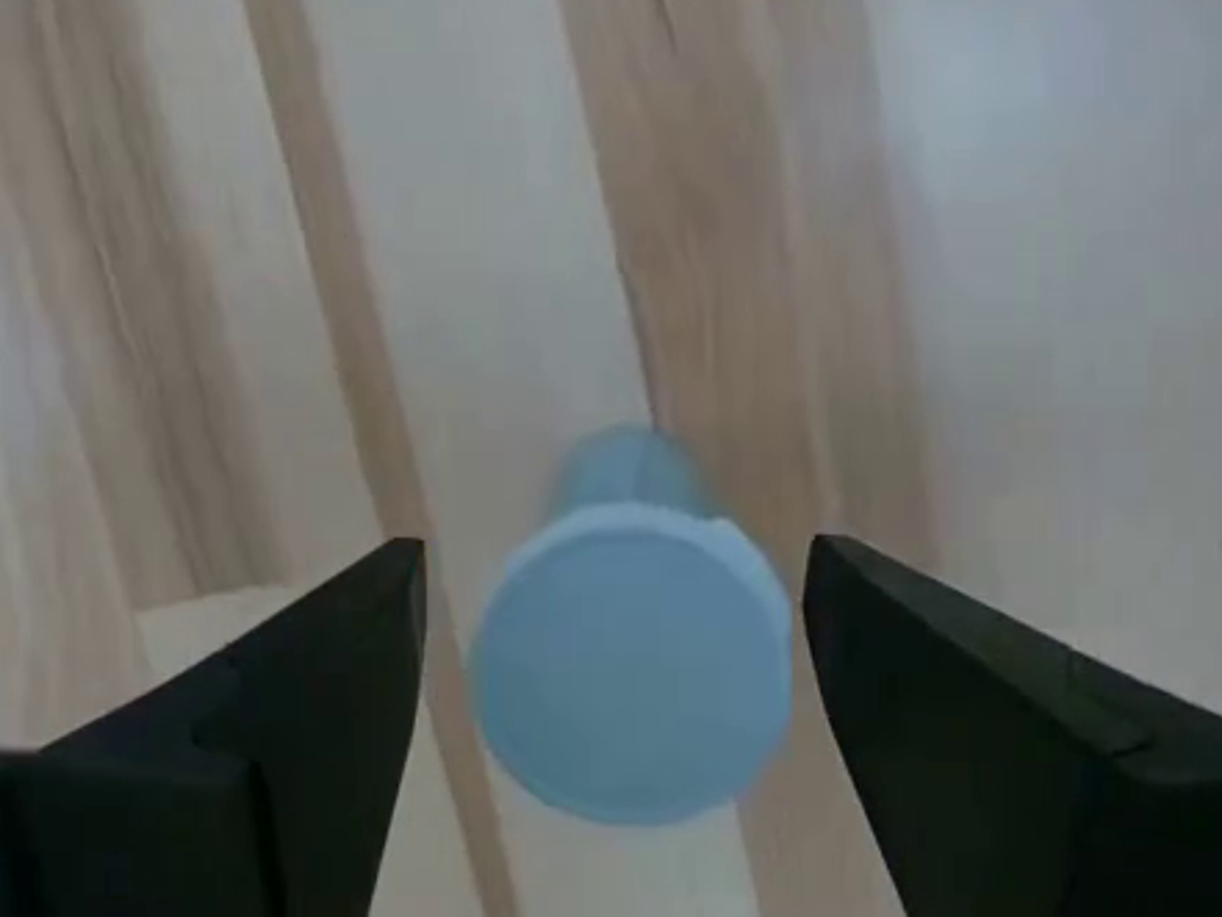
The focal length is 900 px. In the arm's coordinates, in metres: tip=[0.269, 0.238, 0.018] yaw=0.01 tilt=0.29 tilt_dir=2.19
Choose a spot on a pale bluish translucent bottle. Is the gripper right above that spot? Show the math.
Pale bluish translucent bottle: pixel (630, 655)
Going straight down, the gripper lands at: (621, 585)
Gap right in the image ≈ 0.003 m
Gap up in the image ≈ 0.006 m (as if seen from straight overhead; perspective puts the point's pixel below the landing spot)
Image right, in the arm's axes = (cos(yaw), sin(yaw)) = (cos(0.01), sin(0.01)) = (1.000, 0.010)
Image up, in the arm's axes = (-sin(yaw), cos(yaw)) = (-0.010, 1.000)
Move = gap right × image right + gap up × image up = 0.003 × (1.000, 0.010) + 0.006 × (-0.010, 1.000) = (0.003, 0.006) m
New position = tip + move = (0.269, 0.238) + (0.003, 0.006) = (0.272, 0.244) m
Length of the move = √(0.003² + 0.006²) = 0.007 m
Lined up (within 0.02 m)? 0.007 < 0.02, so yes
